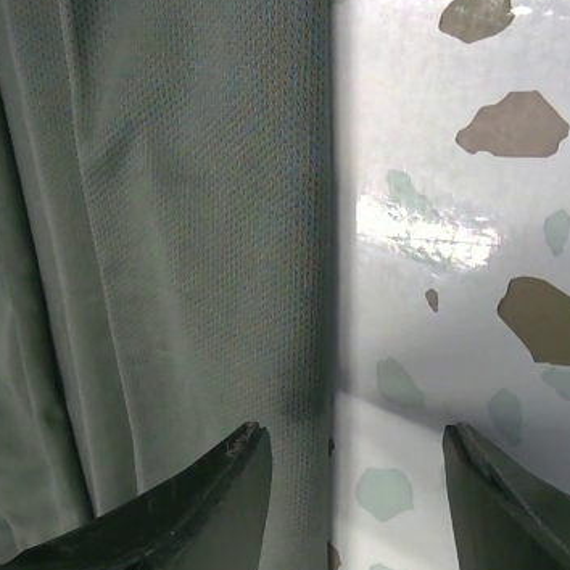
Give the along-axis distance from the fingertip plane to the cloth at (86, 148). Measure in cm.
5.9 cm

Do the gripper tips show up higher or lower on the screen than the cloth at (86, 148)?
lower

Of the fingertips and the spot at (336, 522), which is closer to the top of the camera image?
the fingertips

